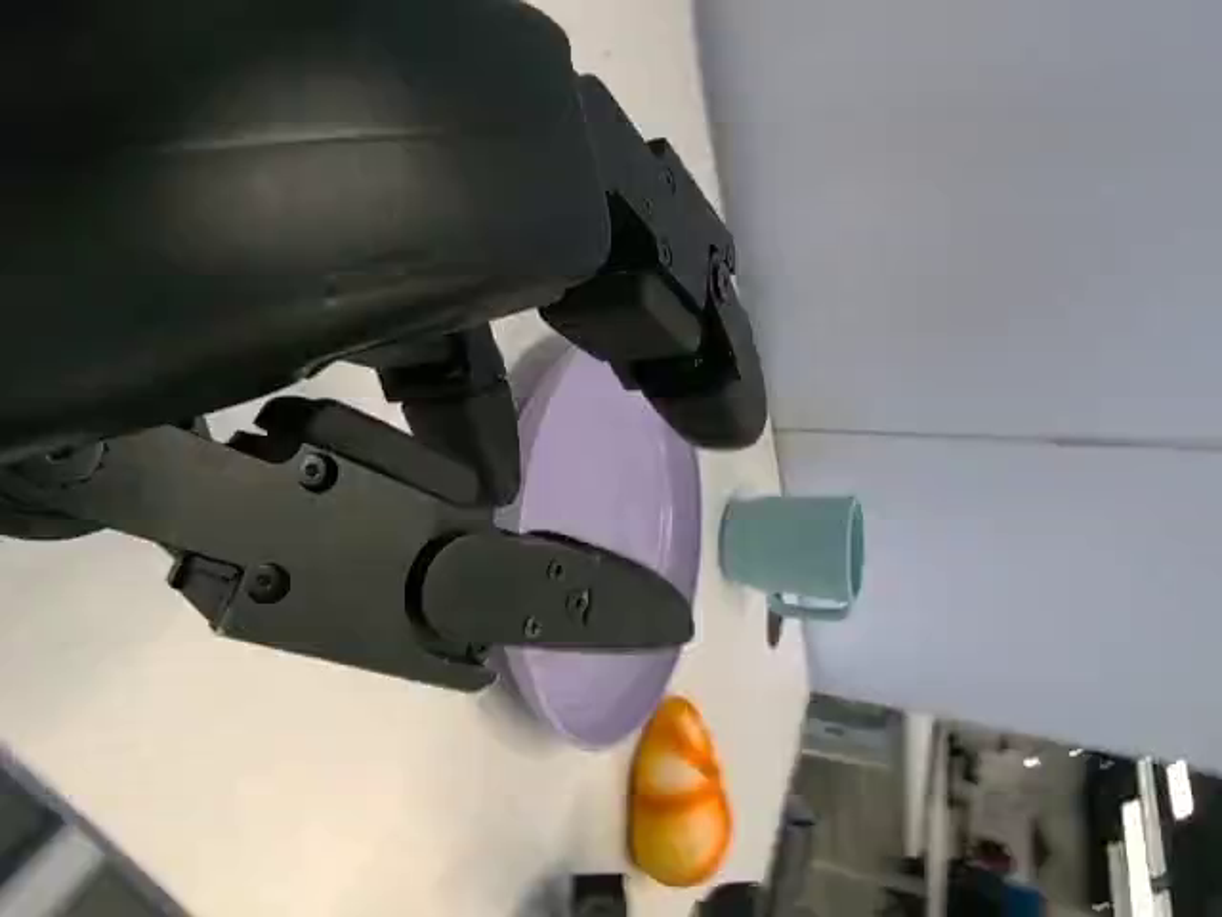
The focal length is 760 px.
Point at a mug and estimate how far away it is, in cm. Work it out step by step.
Position in the image: (795, 549)
Opposite edges: (720, 557), (863, 557)
Size in pixels = 863 − 720 = 143 px
Physical size ≈ 11.2 cm
Distance = focal length × physical size / size in pixels = 760 × 11.2 / 143 = 59.5 cm
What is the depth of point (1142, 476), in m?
0.57
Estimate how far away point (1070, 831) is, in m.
4.18
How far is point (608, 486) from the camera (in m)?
0.40
